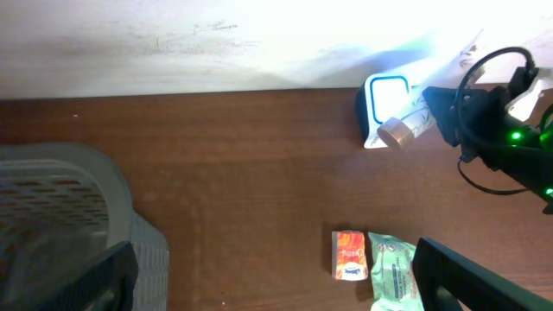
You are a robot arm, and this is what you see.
Measured end to end, the packet near (350,270) is approximately 7.8 centimetres.
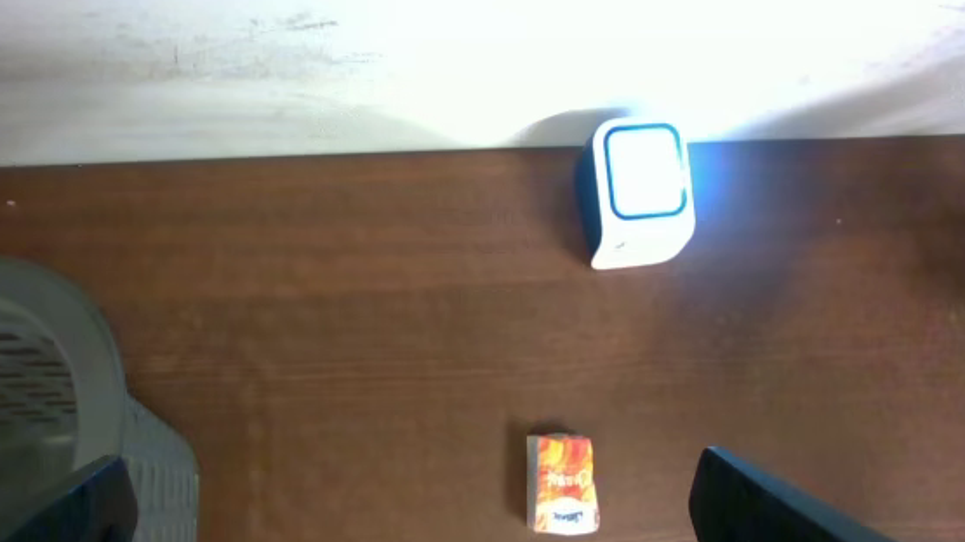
Measured end to end, the orange packet near (560,454) is approximately 7.8 centimetres.
